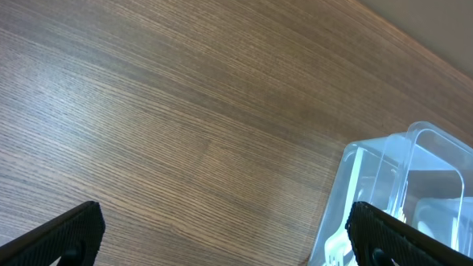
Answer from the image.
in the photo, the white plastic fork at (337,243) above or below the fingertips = below
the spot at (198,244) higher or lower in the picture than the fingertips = lower
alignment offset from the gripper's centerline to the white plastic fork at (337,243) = 13 centimetres to the right and 20 centimetres down
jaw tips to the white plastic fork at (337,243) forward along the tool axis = 15 centimetres
